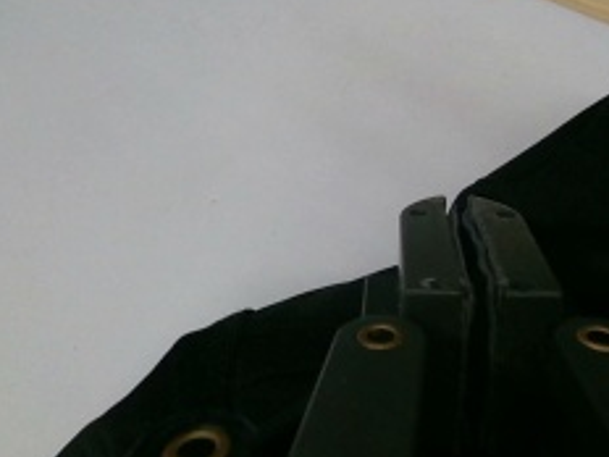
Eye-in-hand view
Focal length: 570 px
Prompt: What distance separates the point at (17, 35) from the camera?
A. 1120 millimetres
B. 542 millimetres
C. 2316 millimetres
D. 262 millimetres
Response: D

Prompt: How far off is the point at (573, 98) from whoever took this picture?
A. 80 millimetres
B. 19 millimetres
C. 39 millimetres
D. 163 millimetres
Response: D

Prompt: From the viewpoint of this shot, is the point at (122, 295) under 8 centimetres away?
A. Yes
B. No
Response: B

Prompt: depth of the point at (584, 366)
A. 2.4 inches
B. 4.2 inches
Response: A

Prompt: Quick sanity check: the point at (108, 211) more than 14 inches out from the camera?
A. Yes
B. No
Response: B

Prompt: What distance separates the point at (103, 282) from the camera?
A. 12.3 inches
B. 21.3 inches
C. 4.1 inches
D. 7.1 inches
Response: D

